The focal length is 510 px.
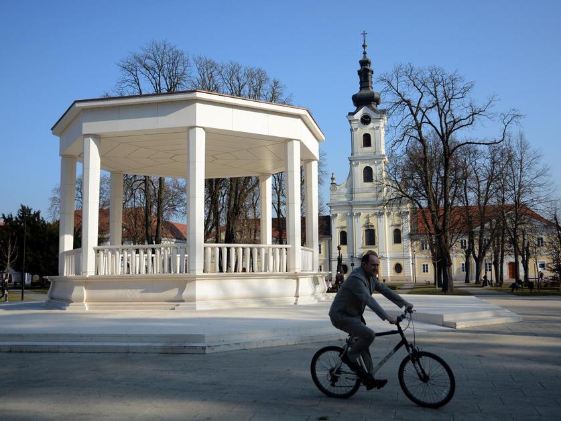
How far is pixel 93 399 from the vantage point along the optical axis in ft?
20.2

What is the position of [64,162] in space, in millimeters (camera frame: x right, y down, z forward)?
(-7894, -1749, 18782)

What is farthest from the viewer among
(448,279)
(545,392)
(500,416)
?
(448,279)

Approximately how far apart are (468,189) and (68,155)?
30.1m

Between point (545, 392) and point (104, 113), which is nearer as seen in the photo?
point (545, 392)

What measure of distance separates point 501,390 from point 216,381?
3.71 metres

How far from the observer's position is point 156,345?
986 centimetres

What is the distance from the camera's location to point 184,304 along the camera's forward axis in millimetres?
15095

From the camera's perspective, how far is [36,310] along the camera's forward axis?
17.2 m

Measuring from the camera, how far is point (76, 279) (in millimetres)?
15893

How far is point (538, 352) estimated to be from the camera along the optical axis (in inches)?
364

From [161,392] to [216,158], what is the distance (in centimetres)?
1534

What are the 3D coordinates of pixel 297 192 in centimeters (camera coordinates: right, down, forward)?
(60, -63, 1759)

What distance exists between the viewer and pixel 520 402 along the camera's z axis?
18.9 ft

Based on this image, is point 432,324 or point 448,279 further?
point 448,279

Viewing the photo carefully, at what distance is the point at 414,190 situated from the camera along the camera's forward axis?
117ft

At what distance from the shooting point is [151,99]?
15.9 metres

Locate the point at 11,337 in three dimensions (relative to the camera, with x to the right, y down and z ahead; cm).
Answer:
(-560, 264, 1074)

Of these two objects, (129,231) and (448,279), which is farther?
(129,231)

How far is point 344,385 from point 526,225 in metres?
43.1

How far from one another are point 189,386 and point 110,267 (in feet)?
33.4

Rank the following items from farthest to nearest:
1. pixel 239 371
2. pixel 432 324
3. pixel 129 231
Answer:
pixel 129 231
pixel 432 324
pixel 239 371

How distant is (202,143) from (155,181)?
2568 cm
